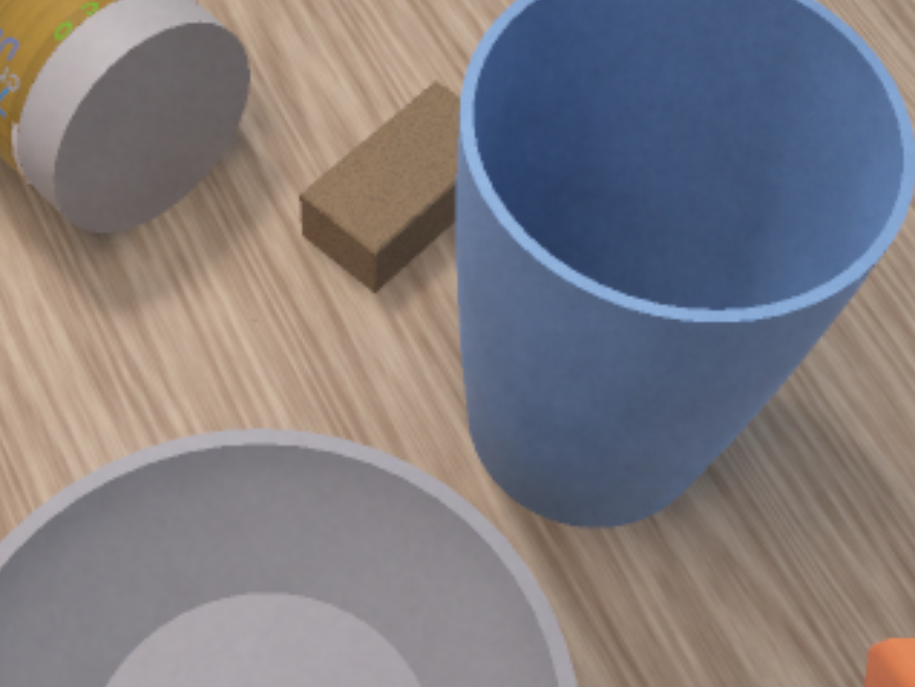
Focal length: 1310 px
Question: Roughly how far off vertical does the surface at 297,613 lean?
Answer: 90 deg

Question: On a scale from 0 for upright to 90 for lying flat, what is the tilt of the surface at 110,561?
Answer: 39 deg

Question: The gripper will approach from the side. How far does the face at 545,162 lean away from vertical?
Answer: 5 deg

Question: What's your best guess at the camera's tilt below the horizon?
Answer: 59 deg

